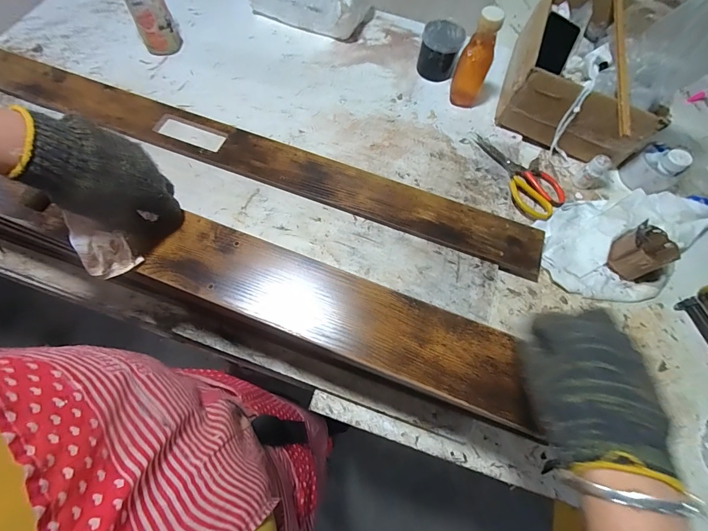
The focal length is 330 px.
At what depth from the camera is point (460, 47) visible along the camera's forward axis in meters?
0.623

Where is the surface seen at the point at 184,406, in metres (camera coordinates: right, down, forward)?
(-0.128, 0.106, 0.246)

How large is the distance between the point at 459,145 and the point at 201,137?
484 millimetres

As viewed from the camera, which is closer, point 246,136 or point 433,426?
point 433,426

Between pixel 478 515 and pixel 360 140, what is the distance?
124.1 centimetres

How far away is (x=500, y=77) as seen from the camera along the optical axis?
70.2cm

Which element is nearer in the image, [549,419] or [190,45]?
[549,419]

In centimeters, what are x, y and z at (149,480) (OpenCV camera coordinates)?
(-11.7, 12.3, 18.8)

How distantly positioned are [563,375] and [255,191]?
0.499 metres

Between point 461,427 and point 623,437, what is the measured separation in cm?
26.8

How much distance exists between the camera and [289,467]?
409 mm

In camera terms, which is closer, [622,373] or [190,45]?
[622,373]

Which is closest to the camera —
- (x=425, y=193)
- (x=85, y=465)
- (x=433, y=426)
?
(x=85, y=465)

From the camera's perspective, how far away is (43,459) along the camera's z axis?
0.484 feet

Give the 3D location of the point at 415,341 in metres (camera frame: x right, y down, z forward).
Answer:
(0.063, 0.079, 0.336)

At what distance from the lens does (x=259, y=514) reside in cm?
21.7

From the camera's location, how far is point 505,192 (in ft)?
1.943

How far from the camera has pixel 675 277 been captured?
0.570 metres

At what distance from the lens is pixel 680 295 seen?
0.549m

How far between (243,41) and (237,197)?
41.2 cm

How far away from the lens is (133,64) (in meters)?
0.679

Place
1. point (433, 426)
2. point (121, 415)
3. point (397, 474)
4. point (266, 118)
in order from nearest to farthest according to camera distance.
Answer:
point (121, 415), point (433, 426), point (266, 118), point (397, 474)

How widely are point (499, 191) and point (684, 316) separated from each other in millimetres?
354
